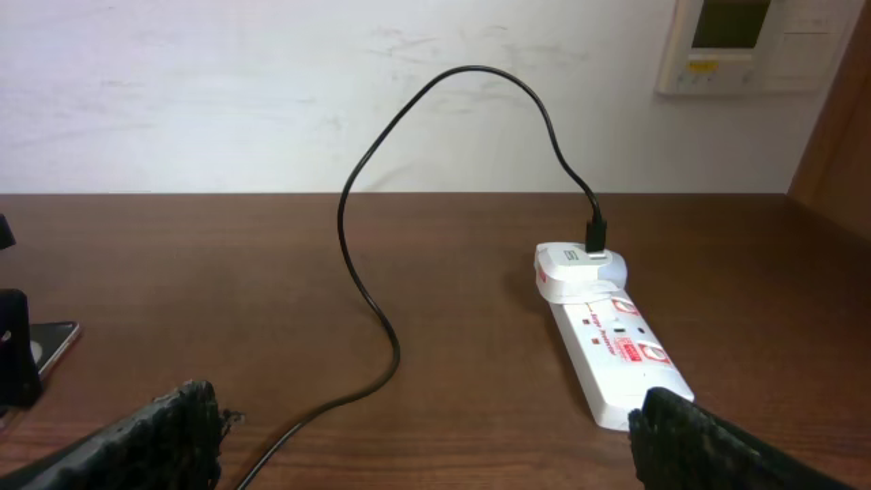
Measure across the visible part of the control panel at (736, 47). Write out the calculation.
Actual size ≈ 21.5 cm
Opposite edges: (667, 47), (837, 47)
Apparent size = 837 - 667 = 170 px
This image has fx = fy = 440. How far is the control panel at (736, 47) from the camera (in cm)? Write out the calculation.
Depth = focal length × actual size / apparent size = 440 × 21.5 / 170 = 55.6 cm
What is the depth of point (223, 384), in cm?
31.5
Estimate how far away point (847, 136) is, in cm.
55.5
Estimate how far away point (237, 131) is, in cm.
56.6
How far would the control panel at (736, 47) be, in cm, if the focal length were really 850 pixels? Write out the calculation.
Depth = focal length × actual size / apparent size = 850 × 21.5 / 170 = 107.5 cm
